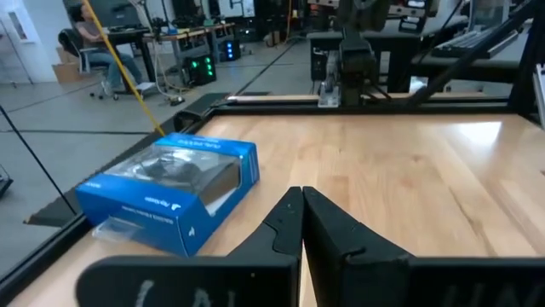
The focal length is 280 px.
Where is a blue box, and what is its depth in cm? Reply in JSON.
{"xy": [169, 193], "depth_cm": 32.3}
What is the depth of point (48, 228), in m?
1.774
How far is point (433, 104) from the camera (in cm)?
65.8
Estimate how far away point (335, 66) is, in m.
0.703
